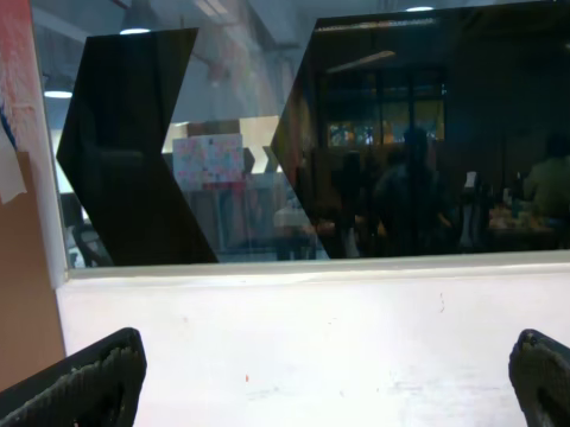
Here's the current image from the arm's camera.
the point at (x=549, y=171) depth estimate	0.620 meters
which farther the point at (x=543, y=247) or the point at (x=158, y=363)	The point at (x=158, y=363)
point-to-point distance the point at (x=158, y=363)–the point at (x=62, y=203)	0.355 meters
